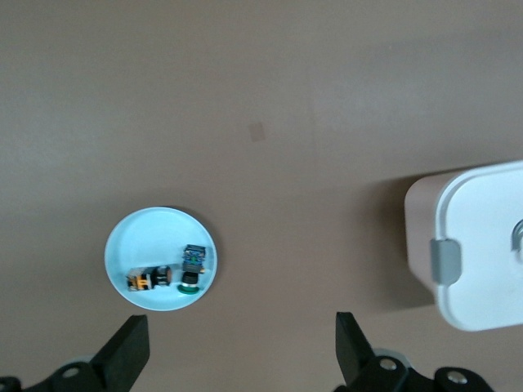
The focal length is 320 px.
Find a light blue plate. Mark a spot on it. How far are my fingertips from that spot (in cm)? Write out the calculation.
Where the fingertips would meet: pixel (244, 319), depth ≈ 16.4 cm
Light blue plate: pixel (151, 237), depth ≈ 54.0 cm
Ahead = object depth - fingertip depth = 54.0 - 16.4 = 37.6 cm
Right of the fingertips ≈ -18.2 cm
Down from the fingertips ≈ 0.2 cm
Straight-line distance = √(ahead² + right² + down²) = √(37.6² + (-18.2)² + 0.2²) = 41.8 cm
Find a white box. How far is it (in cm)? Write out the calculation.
Location: (463, 216)
Edges: (464, 171), (464, 329)
Apparent size = 329 - 171 = 158 px
Actual size ≈ 22.2 cm
Distance = focal length × actual size / apparent size = 320 × 22.2 / 158 = 45.0 cm
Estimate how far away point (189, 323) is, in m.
0.571
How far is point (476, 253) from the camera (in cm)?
42.2
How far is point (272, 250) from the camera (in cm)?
56.1
